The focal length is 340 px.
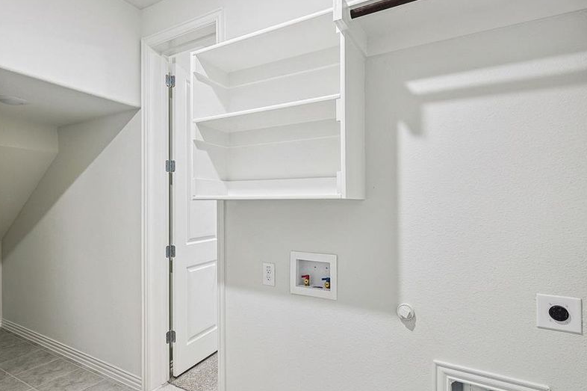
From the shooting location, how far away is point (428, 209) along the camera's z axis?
1.36m

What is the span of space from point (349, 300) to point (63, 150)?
2.61 m

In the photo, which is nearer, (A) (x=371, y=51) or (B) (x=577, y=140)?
(B) (x=577, y=140)

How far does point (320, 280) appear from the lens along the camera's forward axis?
1596 millimetres

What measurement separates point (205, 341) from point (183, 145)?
155 centimetres

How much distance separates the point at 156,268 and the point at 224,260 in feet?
2.23

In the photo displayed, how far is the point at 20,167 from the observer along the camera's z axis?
107 inches

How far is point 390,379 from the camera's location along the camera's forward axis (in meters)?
1.40

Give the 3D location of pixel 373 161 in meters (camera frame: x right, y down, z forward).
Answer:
(0.34, -0.14, 1.46)

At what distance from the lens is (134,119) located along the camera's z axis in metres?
2.25

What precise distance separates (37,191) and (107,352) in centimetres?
161

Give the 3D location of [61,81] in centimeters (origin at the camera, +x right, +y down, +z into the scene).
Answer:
(-127, -62, 182)

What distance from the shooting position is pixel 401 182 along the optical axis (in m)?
1.41

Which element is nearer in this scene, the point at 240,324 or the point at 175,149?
the point at 240,324

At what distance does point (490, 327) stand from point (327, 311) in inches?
25.1

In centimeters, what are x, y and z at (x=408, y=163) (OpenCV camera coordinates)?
(47, -13, 140)

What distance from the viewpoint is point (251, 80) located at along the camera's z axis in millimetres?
1729

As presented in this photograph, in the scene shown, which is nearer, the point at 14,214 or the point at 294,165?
the point at 294,165

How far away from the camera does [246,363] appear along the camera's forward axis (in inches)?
69.2

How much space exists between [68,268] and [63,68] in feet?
5.35

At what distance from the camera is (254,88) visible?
172cm

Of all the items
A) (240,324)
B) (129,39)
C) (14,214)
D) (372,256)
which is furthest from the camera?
(14,214)

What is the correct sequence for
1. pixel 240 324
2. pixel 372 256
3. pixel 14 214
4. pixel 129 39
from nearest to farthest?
pixel 372 256, pixel 240 324, pixel 129 39, pixel 14 214
